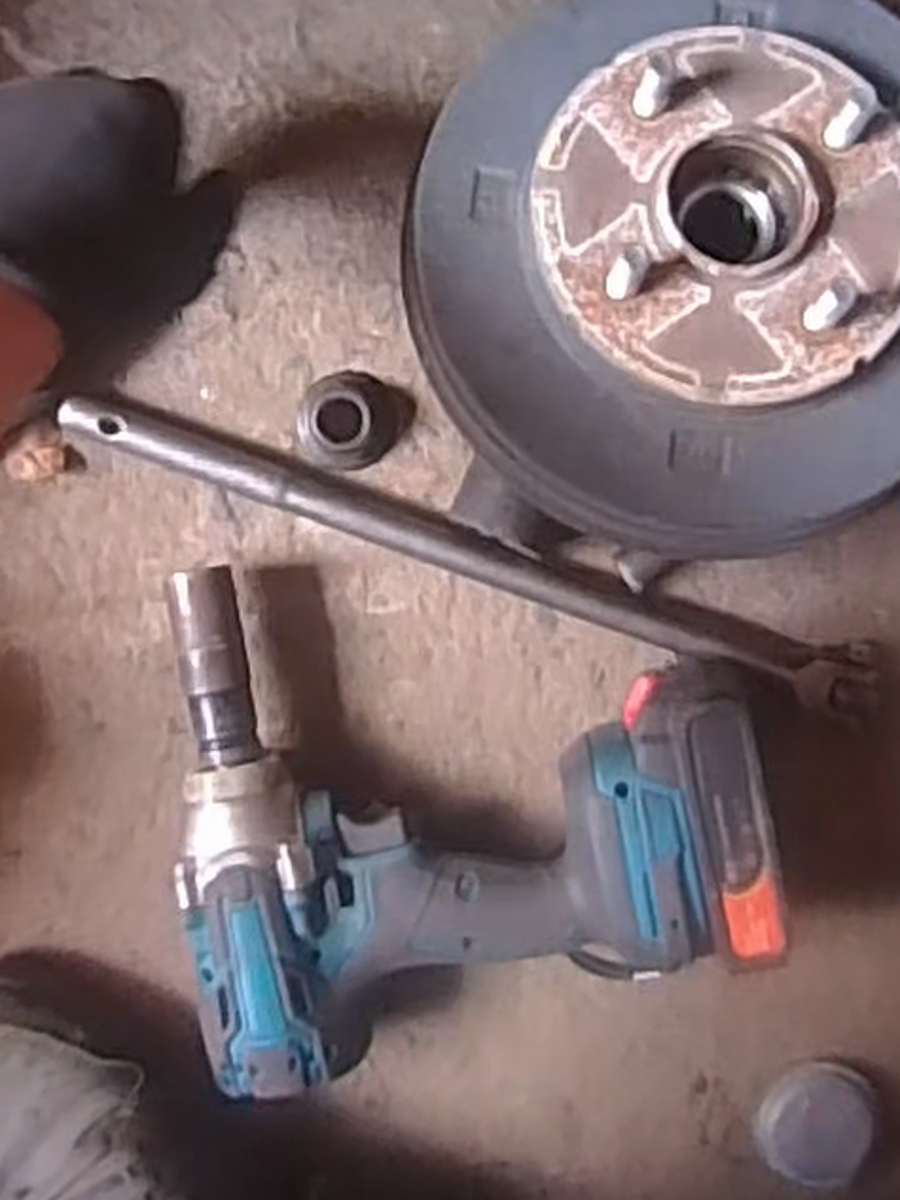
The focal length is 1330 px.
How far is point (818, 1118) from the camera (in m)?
0.568
